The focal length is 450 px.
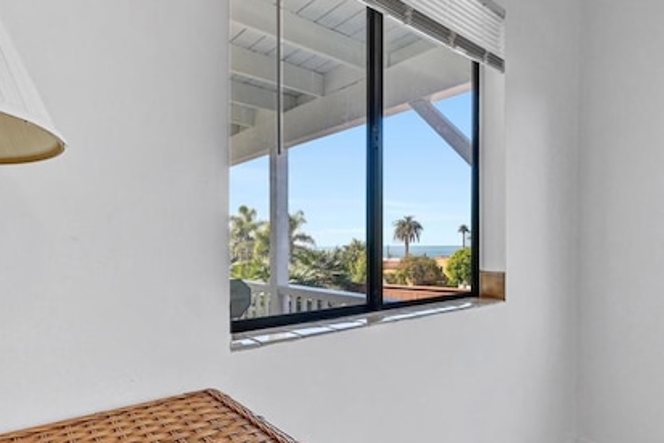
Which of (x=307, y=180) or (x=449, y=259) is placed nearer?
(x=307, y=180)

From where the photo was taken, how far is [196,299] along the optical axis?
0.98 m

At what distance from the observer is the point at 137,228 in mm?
916

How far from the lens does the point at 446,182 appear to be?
1.98m

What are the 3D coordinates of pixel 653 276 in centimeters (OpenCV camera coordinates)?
(155, 27, 211)

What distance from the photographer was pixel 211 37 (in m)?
1.05

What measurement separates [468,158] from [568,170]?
2.16 ft

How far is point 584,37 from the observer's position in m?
2.44

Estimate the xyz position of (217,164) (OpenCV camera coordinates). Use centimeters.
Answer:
(-25, -12, 104)

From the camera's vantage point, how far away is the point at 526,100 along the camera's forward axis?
203cm

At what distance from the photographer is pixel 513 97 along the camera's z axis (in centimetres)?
197

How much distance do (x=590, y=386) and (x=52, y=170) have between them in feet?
8.37

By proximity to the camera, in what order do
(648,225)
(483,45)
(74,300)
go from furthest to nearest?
(648,225) > (483,45) > (74,300)

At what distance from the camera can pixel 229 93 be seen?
108 cm

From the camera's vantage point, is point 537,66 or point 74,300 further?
point 537,66

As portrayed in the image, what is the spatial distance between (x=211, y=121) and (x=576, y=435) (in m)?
2.45

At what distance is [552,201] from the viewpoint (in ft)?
7.17

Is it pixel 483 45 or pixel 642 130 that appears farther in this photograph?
pixel 642 130

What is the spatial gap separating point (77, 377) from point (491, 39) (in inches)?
71.2

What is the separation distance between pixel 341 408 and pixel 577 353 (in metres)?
1.73

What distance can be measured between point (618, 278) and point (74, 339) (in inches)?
93.3

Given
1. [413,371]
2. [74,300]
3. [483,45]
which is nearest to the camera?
[74,300]

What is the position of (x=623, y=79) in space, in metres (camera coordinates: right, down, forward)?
(1.45, -0.70, 2.27)
